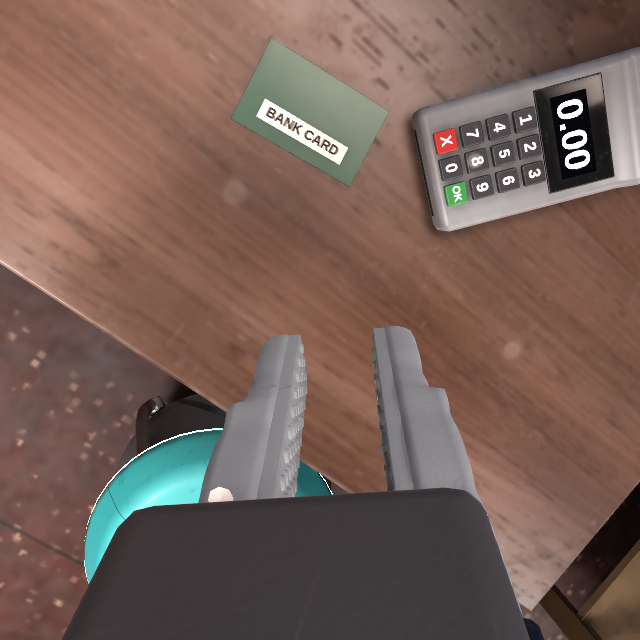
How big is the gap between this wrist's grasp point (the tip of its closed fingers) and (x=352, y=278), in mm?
230

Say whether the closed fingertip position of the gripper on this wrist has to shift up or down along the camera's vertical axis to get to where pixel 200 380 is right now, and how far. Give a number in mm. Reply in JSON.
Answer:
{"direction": "down", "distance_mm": 30}

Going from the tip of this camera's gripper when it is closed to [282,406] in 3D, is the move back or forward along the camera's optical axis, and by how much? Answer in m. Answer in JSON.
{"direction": "back", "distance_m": 0.040}

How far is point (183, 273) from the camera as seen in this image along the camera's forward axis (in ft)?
1.225

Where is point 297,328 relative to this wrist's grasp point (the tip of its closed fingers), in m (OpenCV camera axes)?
(-0.021, -0.005, 0.227)

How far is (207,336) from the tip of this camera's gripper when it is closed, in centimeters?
23.1

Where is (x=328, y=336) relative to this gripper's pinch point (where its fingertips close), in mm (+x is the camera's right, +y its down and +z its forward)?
(0, 1, 232)

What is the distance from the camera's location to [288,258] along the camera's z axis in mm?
384

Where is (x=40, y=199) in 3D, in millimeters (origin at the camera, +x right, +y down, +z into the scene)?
(-167, -72, 349)

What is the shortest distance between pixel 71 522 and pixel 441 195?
1078 mm

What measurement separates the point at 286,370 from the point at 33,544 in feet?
4.019

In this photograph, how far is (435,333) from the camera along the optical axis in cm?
41.4

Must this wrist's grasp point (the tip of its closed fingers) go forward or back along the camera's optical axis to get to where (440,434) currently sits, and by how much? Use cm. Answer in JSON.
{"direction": "back", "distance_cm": 5.7}

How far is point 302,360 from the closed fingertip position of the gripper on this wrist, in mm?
14

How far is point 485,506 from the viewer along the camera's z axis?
1.483ft

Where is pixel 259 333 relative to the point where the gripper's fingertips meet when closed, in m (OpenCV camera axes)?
(-0.046, -0.002, 0.223)

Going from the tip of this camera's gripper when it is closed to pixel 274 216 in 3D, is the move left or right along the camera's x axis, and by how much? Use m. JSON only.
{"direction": "left", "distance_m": 0.035}

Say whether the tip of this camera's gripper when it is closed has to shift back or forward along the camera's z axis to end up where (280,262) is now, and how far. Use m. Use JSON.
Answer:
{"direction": "forward", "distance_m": 0.215}

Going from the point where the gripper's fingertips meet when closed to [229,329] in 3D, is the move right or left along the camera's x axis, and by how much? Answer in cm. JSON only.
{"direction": "left", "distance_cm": 6.5}

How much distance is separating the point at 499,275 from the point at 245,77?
21.6 cm
